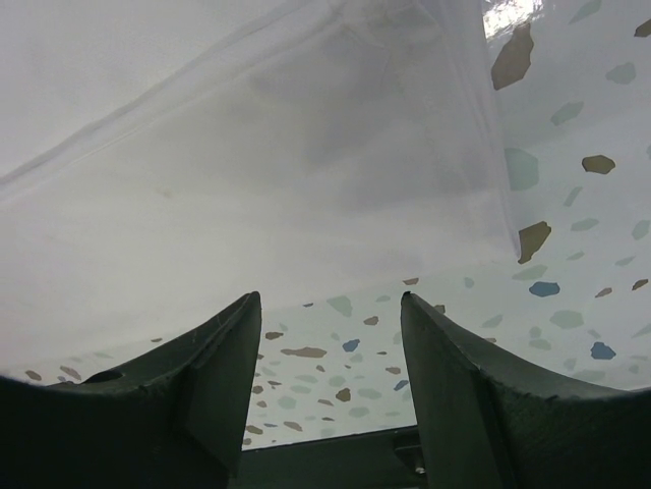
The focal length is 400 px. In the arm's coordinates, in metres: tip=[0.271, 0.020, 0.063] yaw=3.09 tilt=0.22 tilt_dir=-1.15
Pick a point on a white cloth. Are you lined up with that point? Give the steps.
White cloth: at (319, 160)
Where the gripper would land: (342, 213)
Error right in the image ~ -0.010 m
Error up in the image ~ 0.028 m
Image right, in the arm's axes = (cos(yaw), sin(yaw)) = (cos(3.09), sin(3.09)) = (-0.999, 0.052)
Image up, in the arm's axes = (-sin(yaw), cos(yaw)) = (-0.052, -0.999)
Move = error right * image right + error up * image up = -0.010 * (-0.999, 0.052) + 0.028 * (-0.052, -0.999) = (0.009, -0.028) m
Goal = tip + move = (0.271, 0.020) + (0.009, -0.028) = (0.280, -0.008) m
Length of the move = sqrt(0.009**2 + (-0.028)**2) = 0.029 m
Lined up (within 0.02 m)? 0.029 >= 0.02, so no
